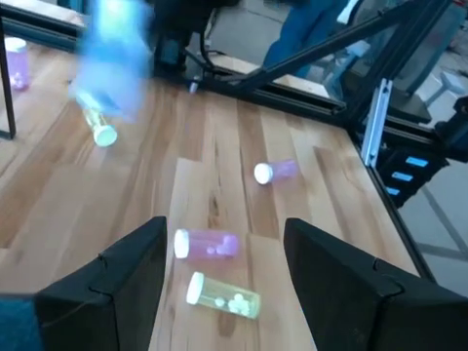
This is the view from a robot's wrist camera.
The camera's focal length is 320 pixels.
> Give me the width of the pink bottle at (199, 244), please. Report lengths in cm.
My estimate is 2.8 cm.
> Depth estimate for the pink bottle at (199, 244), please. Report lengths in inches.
That's 12.0 in.
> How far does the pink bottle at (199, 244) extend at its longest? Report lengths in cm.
Roughly 6.5 cm.
